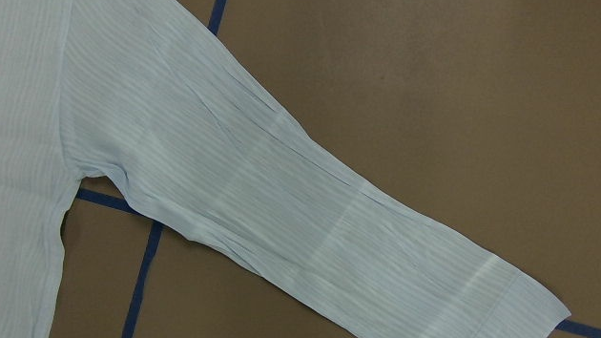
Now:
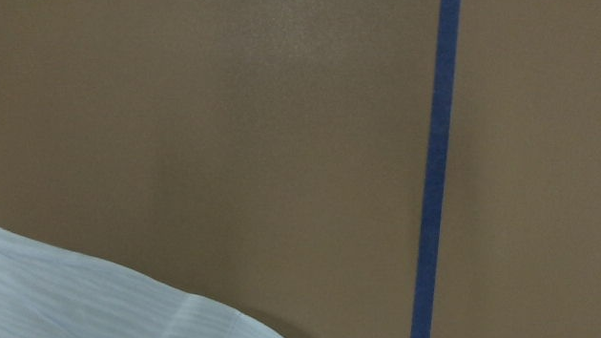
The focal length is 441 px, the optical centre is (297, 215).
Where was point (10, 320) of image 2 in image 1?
[387, 250]
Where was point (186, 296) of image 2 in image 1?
[491, 255]
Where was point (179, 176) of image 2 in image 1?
[499, 186]
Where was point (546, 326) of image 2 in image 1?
out of view
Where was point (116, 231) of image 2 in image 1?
[457, 211]
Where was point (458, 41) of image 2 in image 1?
out of view
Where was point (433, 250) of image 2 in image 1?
out of view
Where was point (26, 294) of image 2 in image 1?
[399, 237]
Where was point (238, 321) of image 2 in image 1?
[518, 275]
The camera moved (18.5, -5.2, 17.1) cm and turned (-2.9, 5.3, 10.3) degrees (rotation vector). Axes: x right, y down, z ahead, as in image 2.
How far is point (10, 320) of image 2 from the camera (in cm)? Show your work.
In image 1: (387, 250)
Lens distortion: small
With the camera's turn undone = (387, 250) rotated by (2.9, -5.3, -10.3) degrees = (348, 215)
Disparity in x = 348 - 10 = 338 px
Pixels from centre = 348 - 297 = 51 px
Depth = (focal length · move right - pixels from centre · move ahead) / disparity = (441 · 18.5 - 51 · 17.1) / 338 = (8158.5 - 872.1) / 338 = 7286.4 / 338 = 21.6 cm
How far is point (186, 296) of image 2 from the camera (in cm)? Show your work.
In image 1: (491, 255)
Lens distortion: small
With the camera's turn undone = (491, 255) rotated by (2.9, -5.3, -10.3) degrees = (446, 201)
Disparity in x = 446 - 186 = 260 px
Pixels from centre = 446 - 297 = 149 px
Depth = (focal length · move right - pixels from centre · move ahead) / disparity = (441 · 18.5 - 149 · 17.1) / 260 = (8158.5 - 2547.9) / 260 = 5610.6 / 260 = 21.6 cm
